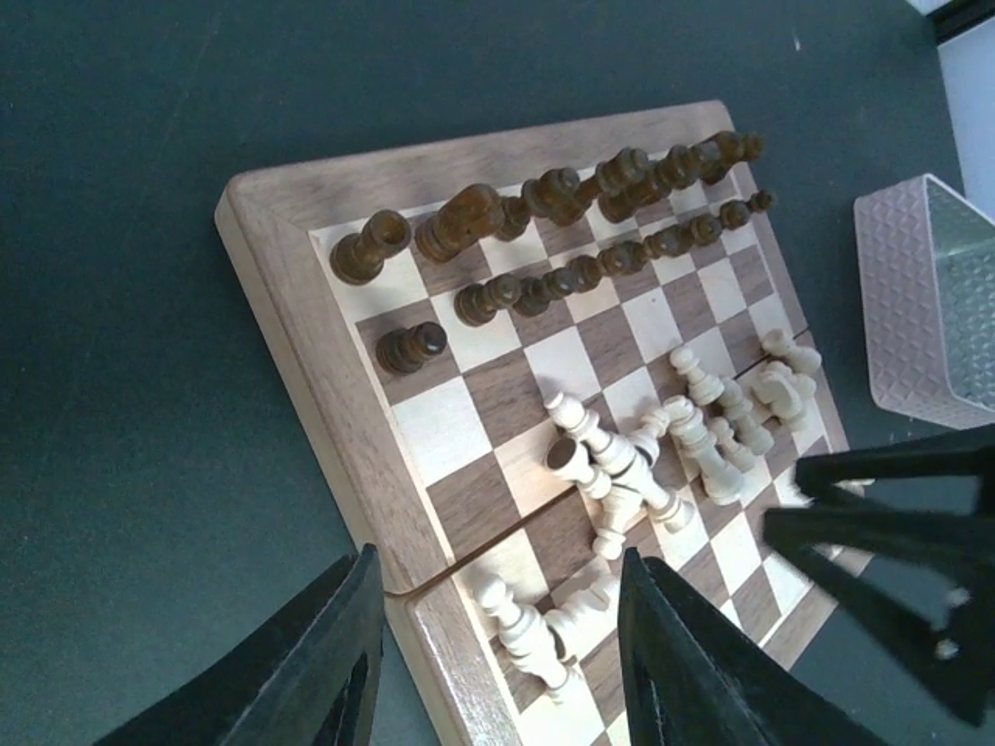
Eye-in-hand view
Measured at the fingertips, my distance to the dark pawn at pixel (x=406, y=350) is 0.109 m.
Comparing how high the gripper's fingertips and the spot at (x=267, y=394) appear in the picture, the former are lower.
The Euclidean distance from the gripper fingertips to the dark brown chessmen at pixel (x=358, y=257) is 0.127 m.
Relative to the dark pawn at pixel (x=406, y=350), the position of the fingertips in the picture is lower.
